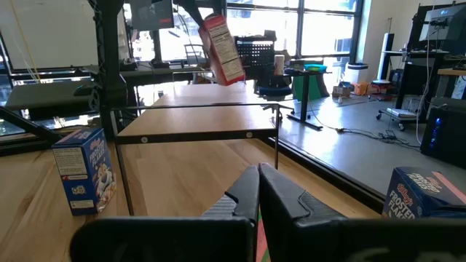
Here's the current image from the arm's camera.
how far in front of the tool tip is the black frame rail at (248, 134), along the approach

Looks like 0.177 metres.

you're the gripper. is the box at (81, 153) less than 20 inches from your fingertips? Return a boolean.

True

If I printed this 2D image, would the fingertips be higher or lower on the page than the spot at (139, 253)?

In the 2D image, the fingertips appear higher than the spot at (139, 253).

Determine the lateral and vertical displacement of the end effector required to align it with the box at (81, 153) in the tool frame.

The alignment correction needed for the box at (81, 153) in the end effector's frame is 0.232 metres left and 0.091 metres down.

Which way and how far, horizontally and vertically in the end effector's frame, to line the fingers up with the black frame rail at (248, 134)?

Move the gripper 0.003 metres right and 0.050 metres down.

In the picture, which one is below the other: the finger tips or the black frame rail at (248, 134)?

The finger tips appear below the black frame rail at (248, 134) in the picture.

